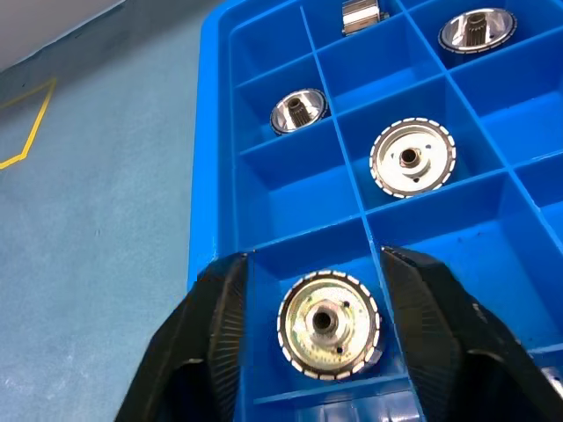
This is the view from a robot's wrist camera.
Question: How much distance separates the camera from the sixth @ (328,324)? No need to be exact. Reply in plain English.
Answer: The sixth @ (328,324) has a depth from the camera of 0.15 meters.

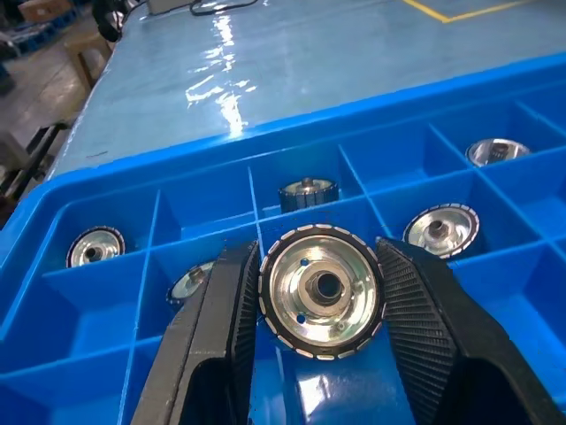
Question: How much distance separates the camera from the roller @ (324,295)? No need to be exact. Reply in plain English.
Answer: The roller @ (324,295) has a depth from the camera of 0.09 meters.

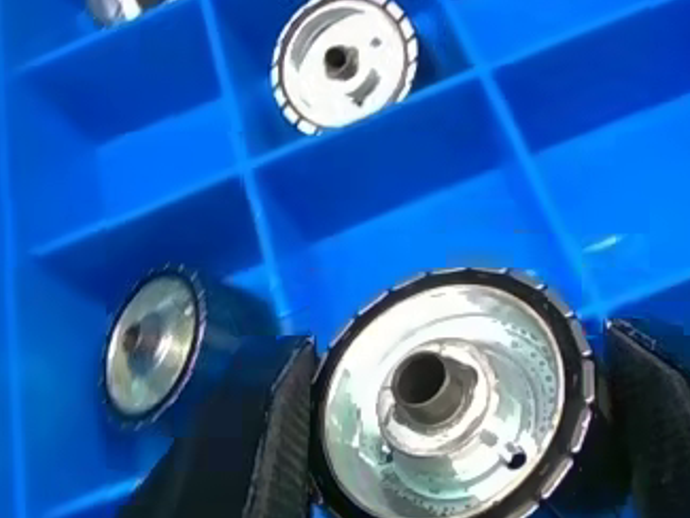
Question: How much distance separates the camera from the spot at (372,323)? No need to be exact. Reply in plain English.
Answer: The spot at (372,323) has a depth from the camera of 0.11 meters.

